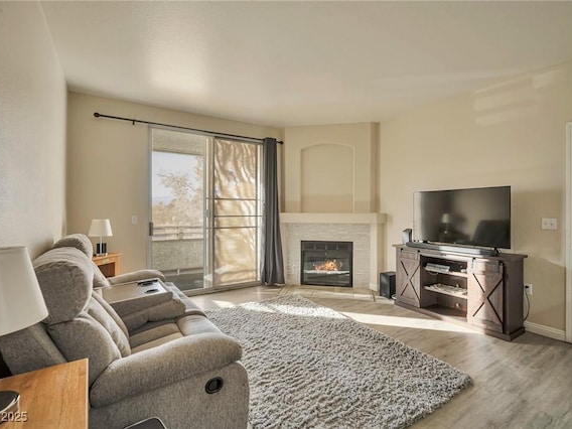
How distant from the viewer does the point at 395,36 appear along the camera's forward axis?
247 centimetres

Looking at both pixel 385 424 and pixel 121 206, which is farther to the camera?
pixel 121 206

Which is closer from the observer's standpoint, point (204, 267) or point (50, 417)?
point (50, 417)

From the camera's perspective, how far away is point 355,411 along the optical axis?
73.2 inches

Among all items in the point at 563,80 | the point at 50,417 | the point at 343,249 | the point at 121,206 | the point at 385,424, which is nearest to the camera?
the point at 50,417

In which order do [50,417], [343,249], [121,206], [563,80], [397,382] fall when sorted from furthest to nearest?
1. [343,249]
2. [121,206]
3. [563,80]
4. [397,382]
5. [50,417]

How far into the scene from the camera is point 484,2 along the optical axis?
80.7 inches

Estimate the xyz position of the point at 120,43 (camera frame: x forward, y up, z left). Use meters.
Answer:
(2.63, 1.49, 1.44)

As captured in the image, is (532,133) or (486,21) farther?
(532,133)

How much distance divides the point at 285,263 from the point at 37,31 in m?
4.16

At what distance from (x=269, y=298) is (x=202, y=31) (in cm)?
332

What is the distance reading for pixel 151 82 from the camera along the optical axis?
3.41 meters

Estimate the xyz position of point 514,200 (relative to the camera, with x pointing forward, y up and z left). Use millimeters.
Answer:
(3225, 150, -2516)

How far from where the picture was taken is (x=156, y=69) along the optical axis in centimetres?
311

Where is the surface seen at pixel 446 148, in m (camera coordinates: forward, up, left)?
(3.88, 0.87, -2.12)

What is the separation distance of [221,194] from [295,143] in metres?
1.57

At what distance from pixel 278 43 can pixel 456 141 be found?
260 cm

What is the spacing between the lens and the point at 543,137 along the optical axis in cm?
300

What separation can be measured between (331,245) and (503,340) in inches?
107

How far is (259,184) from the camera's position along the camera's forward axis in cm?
518

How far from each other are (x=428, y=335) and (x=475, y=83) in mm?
2841

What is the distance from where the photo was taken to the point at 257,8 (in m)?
2.15

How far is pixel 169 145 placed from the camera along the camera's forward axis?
4.50 metres
